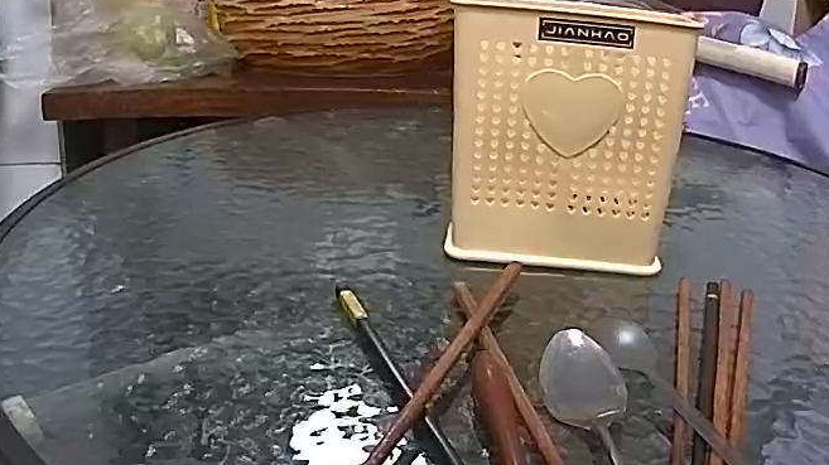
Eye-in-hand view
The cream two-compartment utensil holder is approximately 0.131 metres in width.
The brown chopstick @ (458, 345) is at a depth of 0.348 metres.
